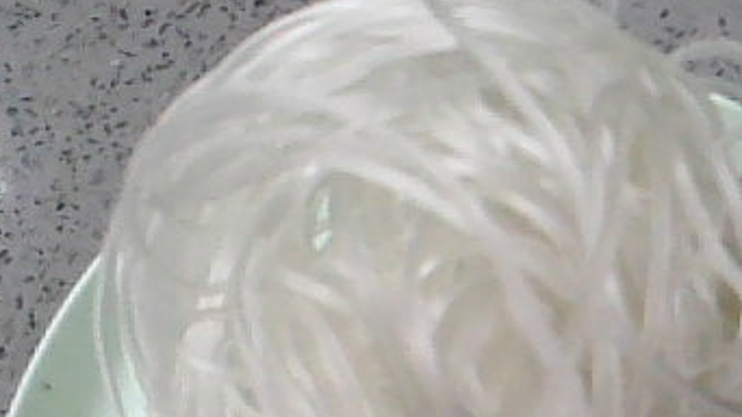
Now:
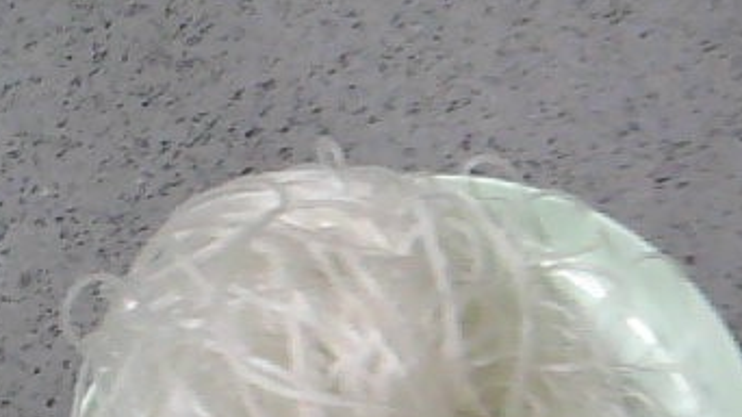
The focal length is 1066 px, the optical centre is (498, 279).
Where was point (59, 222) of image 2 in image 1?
[12, 115]
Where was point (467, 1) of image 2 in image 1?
out of view
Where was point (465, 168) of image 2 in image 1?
hidden
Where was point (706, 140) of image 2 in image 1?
out of view
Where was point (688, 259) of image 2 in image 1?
out of view
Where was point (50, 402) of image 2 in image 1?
out of view
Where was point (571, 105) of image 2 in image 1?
out of view
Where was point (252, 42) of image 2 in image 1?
out of view
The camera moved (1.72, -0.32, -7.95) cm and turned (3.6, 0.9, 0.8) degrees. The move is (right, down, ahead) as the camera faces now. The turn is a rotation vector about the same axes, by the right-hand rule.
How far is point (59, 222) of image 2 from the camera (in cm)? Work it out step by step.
Match in image 1: (12, 115)
Lens distortion: small
Corrected for the turn = (12, 115) rotated by (-3.6, -0.9, -0.8) degrees = (-6, 189)
Disparity in x = -6 - 59 = -65 px
Pixels from centre = -6 - 498 = -504 px
Depth = (focal length × move right - pixels from centre × move ahead) / disparity = (1066 × 1.72 - (-504) × (-7.95)) / (-65) = (1833.52 - 4006.8) / (-65) = -2173.28 / (-65) = 33.4 cm
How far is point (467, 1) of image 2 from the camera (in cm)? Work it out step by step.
Match in image 1: out of view, so can't triangulate
Depth ≈ 35.6 cm
